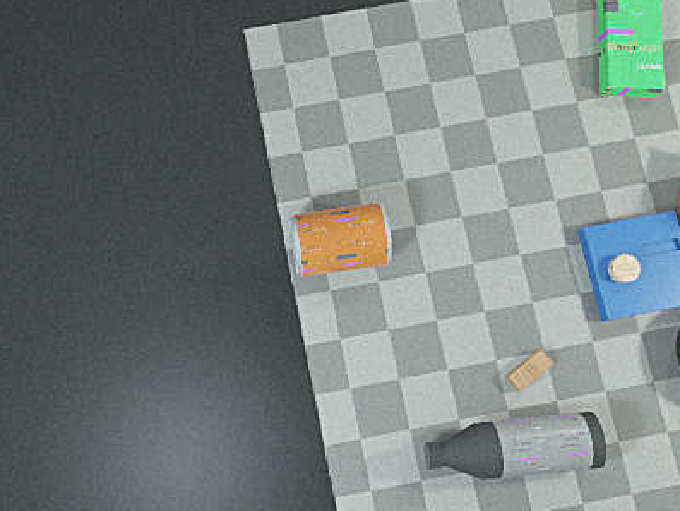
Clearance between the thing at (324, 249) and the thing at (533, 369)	7.5 inches
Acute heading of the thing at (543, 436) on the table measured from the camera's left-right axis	6 degrees
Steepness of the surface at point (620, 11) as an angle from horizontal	0 degrees
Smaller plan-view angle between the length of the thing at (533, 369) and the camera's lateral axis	39 degrees
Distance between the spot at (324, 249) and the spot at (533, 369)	11.2 inches
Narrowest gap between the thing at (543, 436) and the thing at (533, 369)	1.2 inches
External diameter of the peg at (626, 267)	1.3 inches
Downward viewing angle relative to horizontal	79 degrees
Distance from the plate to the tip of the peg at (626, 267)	0.6 inches
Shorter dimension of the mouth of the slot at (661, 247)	0.6 inches
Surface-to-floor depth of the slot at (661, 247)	0.2 inches
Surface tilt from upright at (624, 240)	90 degrees
